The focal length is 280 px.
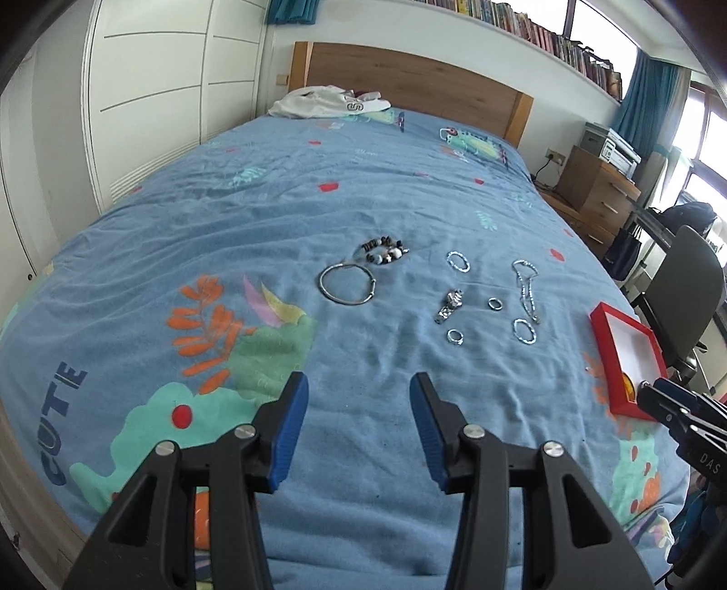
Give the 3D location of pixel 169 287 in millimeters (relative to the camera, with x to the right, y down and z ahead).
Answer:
(-233, -23, 284)

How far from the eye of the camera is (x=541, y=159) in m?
1.475

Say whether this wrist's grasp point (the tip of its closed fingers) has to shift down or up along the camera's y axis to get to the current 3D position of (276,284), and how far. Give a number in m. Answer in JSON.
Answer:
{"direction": "up", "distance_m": 0.059}

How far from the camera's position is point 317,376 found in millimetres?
247

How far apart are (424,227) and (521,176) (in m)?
1.104

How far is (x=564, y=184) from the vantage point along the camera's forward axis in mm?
1478

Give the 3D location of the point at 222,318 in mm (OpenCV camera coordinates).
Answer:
(-145, 14, 269)

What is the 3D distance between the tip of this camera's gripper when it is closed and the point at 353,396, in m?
0.119

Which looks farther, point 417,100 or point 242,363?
point 417,100

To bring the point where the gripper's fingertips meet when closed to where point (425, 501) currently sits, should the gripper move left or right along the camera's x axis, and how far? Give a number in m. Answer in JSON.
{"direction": "right", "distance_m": 0.053}

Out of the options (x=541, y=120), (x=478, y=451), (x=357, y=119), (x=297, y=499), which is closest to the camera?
(x=478, y=451)

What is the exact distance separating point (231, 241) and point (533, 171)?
81.05 inches

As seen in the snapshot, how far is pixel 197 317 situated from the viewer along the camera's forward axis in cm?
26.4

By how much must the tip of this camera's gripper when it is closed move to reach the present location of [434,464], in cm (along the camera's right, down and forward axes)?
(2.3, 1.4, -5.7)

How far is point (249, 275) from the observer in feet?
1.020

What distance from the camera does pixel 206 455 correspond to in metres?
0.066

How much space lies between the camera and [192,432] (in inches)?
7.42

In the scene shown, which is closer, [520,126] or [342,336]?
[342,336]

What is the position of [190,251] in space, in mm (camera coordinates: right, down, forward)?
(-232, -75, 326)

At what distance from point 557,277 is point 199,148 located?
1.031 m

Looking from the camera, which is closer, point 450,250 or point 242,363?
point 242,363

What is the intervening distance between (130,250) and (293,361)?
33.8 centimetres

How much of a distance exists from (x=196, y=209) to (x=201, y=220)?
0.163 ft

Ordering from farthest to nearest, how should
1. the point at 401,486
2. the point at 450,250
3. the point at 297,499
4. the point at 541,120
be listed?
1. the point at 541,120
2. the point at 450,250
3. the point at 401,486
4. the point at 297,499

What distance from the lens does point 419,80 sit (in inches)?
49.49

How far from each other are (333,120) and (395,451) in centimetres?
131.1

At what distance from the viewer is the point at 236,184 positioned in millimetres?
476
